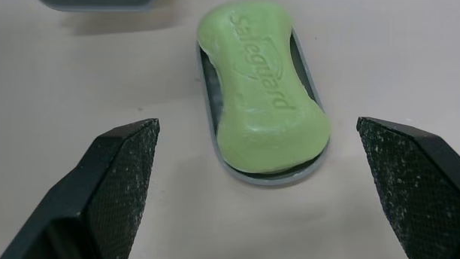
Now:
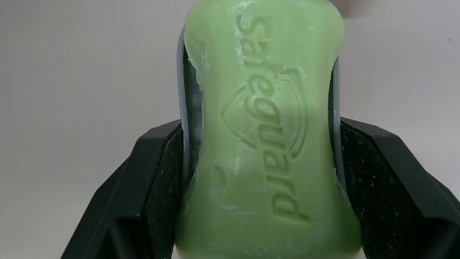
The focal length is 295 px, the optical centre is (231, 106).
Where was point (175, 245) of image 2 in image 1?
on the gripper
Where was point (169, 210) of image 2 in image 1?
on the gripper
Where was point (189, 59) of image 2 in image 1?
on the gripper
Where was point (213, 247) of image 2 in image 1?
moved
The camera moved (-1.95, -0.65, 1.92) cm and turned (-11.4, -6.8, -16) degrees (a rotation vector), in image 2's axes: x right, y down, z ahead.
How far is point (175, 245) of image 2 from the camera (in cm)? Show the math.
Match in image 1: it moves with the camera, so can't triangulate
Depth: about 7.6 cm
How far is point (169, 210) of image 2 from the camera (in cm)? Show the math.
Match in image 1: it moves with the camera, so can't triangulate
Depth: about 7.1 cm
